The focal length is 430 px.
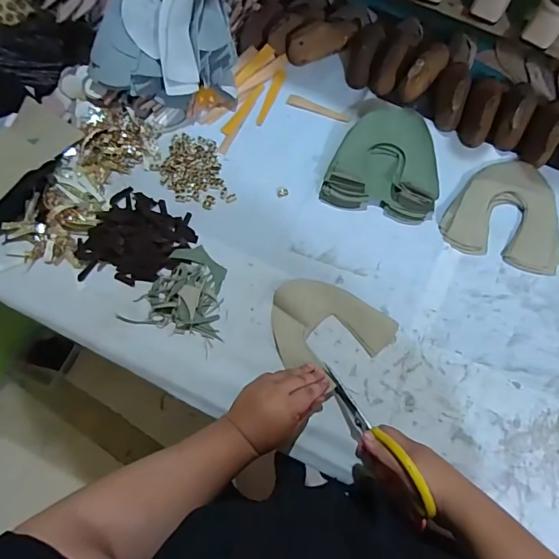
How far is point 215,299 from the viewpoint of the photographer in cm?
63.8

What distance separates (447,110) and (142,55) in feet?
1.651

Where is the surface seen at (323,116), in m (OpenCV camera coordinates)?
(0.076, -0.280, 0.748)

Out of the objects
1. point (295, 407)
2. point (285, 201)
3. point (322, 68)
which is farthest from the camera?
point (322, 68)

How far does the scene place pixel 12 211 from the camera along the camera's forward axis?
2.184ft

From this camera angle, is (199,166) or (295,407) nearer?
(295,407)

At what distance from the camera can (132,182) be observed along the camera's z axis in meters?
0.706

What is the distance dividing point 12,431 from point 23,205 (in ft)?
3.287

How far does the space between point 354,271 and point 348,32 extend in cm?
45.2

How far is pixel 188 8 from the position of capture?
2.227 ft

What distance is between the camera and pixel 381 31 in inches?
30.78

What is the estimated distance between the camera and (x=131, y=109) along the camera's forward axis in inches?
29.05

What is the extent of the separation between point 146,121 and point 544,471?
0.786 meters

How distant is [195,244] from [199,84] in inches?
10.44

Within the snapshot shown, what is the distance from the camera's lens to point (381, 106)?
73.5 cm

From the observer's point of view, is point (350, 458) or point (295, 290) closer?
point (350, 458)

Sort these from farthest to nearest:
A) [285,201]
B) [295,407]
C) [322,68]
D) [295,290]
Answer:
[322,68], [285,201], [295,290], [295,407]

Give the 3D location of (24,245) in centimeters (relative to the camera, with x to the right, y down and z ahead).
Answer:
(-39.4, -5.2, 67.1)

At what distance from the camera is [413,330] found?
0.619 metres

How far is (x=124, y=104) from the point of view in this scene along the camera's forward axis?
0.742 meters

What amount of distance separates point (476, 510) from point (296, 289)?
1.105ft

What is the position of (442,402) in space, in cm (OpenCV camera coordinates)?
(22.0, 16.7, 58.7)

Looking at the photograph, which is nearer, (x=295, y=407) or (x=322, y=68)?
(x=295, y=407)
